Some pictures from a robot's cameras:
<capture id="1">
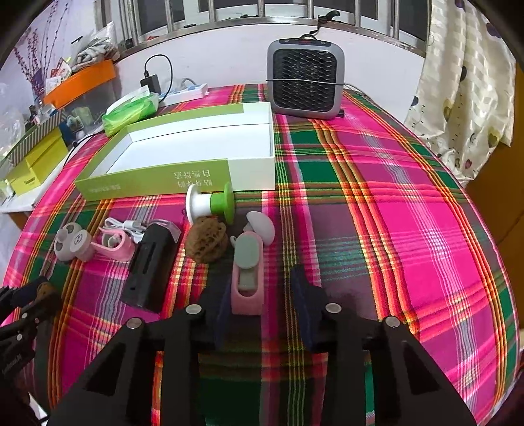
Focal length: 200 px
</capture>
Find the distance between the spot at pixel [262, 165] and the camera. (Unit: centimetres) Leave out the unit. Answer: 15.7
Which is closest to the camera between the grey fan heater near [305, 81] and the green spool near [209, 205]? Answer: green spool
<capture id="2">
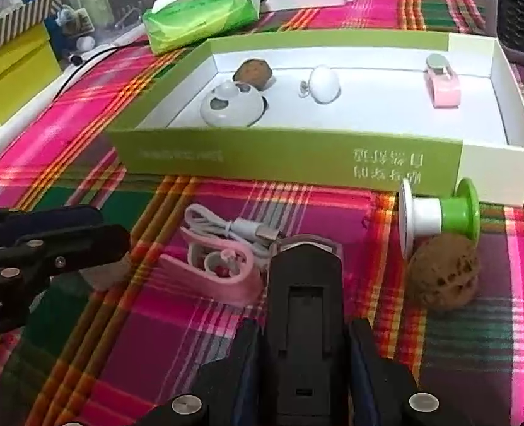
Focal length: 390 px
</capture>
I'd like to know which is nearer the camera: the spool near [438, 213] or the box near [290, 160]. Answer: spool
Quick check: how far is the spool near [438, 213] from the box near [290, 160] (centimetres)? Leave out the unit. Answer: 8.1
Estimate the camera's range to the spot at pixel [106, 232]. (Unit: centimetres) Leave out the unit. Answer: 16.4
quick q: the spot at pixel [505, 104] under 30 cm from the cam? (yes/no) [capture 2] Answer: Yes
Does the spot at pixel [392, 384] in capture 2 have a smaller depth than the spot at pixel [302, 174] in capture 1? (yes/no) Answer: Yes
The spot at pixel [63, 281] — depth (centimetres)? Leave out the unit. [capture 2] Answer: 19.8
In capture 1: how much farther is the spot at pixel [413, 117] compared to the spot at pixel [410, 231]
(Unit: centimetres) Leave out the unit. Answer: 33.8
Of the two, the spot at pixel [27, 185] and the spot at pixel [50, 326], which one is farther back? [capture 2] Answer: spot at pixel [27, 185]
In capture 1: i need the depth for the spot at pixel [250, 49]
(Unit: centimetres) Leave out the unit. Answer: 42.2
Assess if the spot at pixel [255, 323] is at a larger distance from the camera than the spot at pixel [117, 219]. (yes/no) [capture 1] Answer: No
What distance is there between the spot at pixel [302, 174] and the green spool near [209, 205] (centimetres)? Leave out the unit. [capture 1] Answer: 10.0
